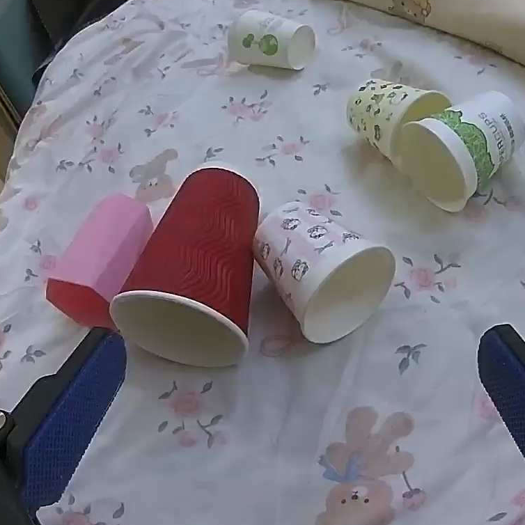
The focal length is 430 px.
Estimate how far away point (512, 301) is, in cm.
25.1
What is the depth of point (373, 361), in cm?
24.9
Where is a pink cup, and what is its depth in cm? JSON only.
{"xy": [100, 260], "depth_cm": 27.1}
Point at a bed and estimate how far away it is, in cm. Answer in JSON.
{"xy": [250, 476], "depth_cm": 21.4}
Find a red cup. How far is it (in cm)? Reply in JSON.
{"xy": [194, 274], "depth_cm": 23.0}
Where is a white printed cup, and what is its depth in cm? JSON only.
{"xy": [319, 267], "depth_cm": 22.8}
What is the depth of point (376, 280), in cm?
26.1
